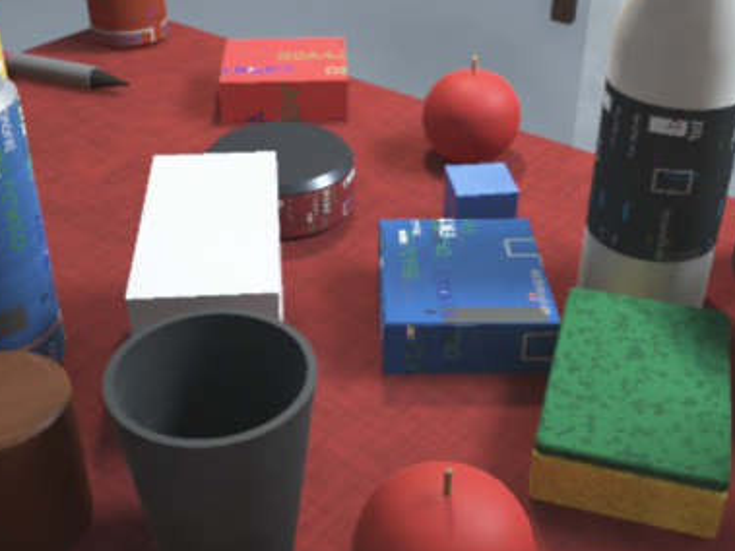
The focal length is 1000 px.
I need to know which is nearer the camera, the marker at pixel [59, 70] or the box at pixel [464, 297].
The box.
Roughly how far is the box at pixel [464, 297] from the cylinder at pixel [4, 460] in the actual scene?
21 cm.
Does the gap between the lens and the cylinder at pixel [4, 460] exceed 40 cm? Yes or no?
No.
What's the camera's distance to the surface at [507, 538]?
31 cm.
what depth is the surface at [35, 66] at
71 cm.
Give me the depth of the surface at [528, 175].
60 cm.
